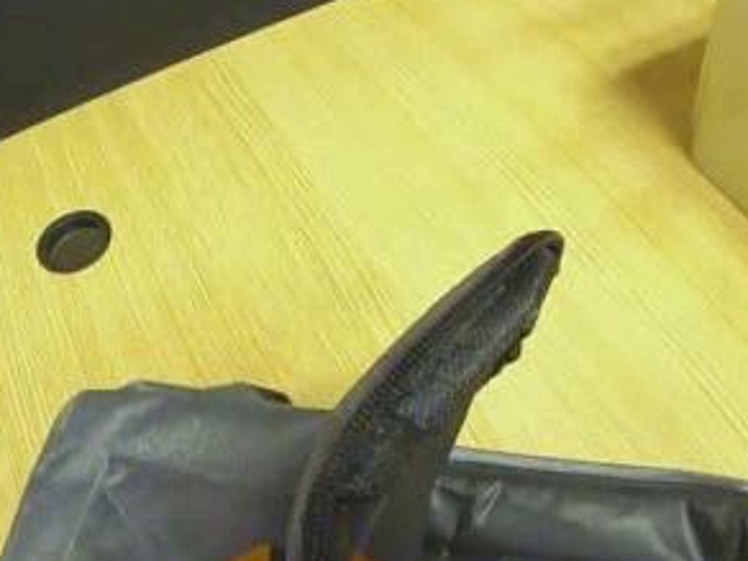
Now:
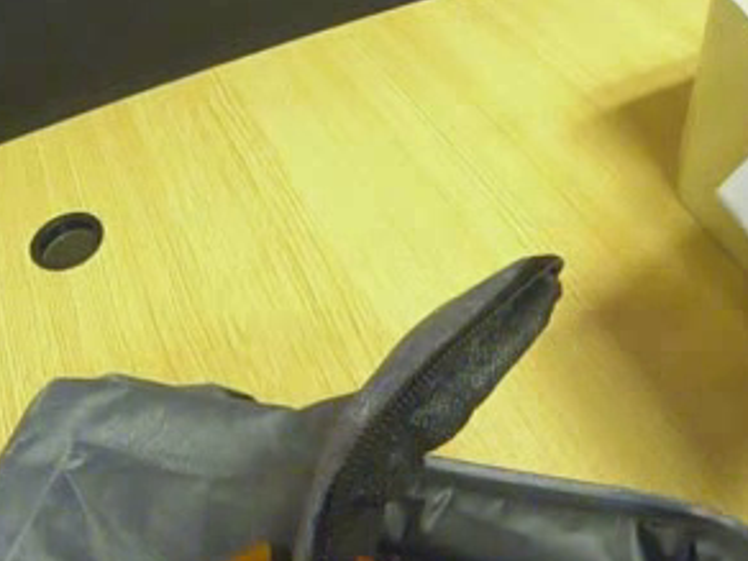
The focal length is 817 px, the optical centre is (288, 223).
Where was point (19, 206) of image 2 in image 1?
[20, 208]
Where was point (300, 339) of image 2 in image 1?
[326, 330]
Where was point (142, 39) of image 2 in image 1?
[134, 28]
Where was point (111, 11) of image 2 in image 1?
[101, 2]
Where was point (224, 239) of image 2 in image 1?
[239, 232]
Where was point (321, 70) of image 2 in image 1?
[320, 50]
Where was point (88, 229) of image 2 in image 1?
[94, 227]
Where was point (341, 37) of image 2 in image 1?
[337, 14]
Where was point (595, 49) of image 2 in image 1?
[598, 13]
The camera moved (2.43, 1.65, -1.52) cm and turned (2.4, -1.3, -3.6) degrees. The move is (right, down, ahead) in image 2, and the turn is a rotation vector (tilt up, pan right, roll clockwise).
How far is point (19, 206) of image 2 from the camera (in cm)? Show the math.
Same point in image 1: (20, 208)
Lens distortion: too large to triangulate
Depth by eye ≈ 66.1 cm
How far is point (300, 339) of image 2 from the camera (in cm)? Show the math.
Same point in image 1: (326, 330)
Lens distortion: too large to triangulate
Depth by eye ≈ 53.0 cm
